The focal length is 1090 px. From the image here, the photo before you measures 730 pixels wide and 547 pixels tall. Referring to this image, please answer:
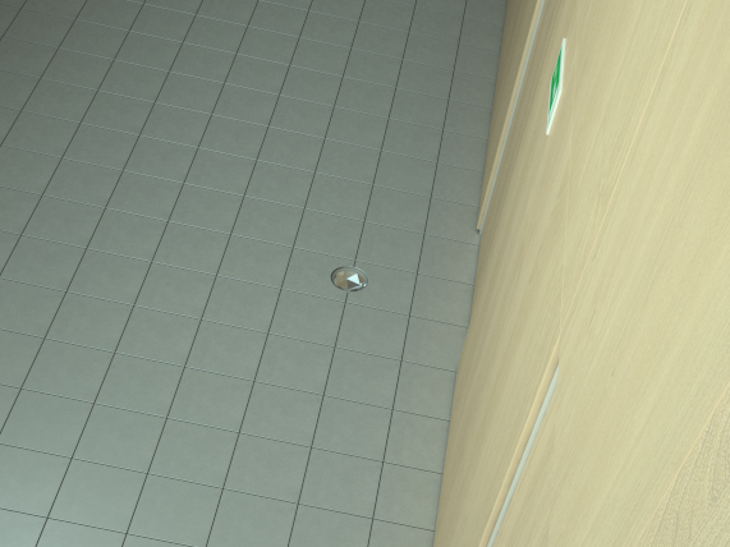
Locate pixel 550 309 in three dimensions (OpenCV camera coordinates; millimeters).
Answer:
(444, 89, 2661)

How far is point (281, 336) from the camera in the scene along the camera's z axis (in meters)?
5.25

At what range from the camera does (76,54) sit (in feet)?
22.2

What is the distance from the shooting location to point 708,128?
1586mm

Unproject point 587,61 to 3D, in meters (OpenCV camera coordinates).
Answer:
(0.58, -0.53, 3.05)

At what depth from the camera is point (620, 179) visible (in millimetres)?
2157

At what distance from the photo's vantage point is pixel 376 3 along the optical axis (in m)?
7.70

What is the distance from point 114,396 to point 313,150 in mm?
2140

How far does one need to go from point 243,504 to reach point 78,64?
325 centimetres

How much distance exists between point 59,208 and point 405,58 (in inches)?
100

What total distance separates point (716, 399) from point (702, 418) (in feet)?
0.14

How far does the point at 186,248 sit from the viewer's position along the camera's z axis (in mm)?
5632

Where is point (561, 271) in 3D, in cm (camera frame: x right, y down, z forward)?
(46, 0, 262)

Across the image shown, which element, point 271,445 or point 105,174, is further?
point 105,174

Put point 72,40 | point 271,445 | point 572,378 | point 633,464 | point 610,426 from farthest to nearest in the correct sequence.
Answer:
point 72,40, point 271,445, point 572,378, point 610,426, point 633,464

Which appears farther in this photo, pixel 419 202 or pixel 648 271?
pixel 419 202

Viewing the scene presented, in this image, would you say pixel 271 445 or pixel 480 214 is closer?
pixel 271 445

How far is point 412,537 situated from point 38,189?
8.99 feet

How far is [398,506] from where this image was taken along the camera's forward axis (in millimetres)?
4562

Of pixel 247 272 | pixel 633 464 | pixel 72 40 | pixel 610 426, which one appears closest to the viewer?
pixel 633 464

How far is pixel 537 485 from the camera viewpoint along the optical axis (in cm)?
243

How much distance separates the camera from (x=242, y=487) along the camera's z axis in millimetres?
4530

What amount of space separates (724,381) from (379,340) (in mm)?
4128
